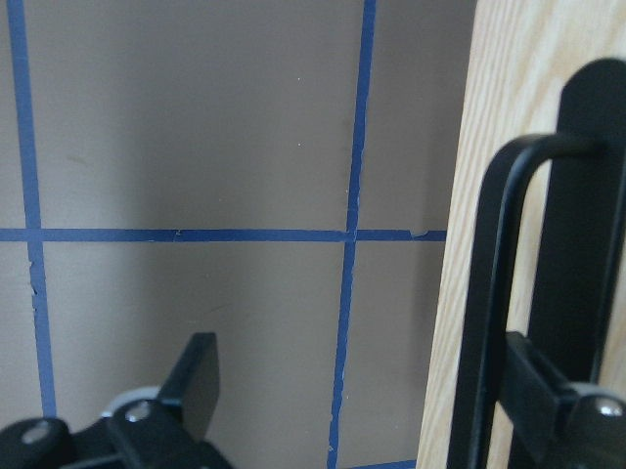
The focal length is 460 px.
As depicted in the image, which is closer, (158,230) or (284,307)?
(158,230)

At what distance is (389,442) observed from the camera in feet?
1.48

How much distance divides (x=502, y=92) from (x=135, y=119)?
0.25 metres

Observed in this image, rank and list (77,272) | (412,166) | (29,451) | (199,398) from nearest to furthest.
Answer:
1. (29,451)
2. (199,398)
3. (77,272)
4. (412,166)

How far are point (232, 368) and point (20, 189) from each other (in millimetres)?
213

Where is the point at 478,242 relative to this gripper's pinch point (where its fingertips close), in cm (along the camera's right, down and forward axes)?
(3.5, -3.6, -2.4)

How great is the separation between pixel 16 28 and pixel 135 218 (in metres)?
0.14

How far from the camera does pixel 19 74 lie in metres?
0.30

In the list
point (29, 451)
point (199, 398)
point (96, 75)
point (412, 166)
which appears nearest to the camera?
point (29, 451)

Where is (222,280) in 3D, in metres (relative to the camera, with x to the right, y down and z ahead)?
(-0.080, 0.039, 0.372)

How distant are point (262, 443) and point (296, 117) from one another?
0.29m

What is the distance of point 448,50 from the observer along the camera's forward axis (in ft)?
1.21

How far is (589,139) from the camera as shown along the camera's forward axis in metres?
0.14

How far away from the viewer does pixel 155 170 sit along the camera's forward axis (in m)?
0.34

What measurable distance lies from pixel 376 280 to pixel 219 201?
0.15m

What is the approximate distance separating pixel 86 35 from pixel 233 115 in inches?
4.30

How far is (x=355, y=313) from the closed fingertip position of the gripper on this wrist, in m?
0.25

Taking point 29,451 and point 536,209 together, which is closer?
point 29,451

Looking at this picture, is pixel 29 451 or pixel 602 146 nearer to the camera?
pixel 29 451

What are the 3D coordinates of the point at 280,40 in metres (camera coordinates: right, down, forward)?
(-0.030, -0.142, 0.337)

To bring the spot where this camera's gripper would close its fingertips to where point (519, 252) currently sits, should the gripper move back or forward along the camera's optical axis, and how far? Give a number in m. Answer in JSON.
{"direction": "forward", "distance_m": 0.029}

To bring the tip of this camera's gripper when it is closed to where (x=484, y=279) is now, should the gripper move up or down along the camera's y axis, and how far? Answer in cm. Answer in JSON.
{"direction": "up", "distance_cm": 2.5}

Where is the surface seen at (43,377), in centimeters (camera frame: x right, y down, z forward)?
(-21.8, 11.4, 35.8)

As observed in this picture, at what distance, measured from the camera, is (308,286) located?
1.280ft

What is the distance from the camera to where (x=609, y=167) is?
13.6cm

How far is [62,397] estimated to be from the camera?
365 mm

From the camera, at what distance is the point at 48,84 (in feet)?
1.02
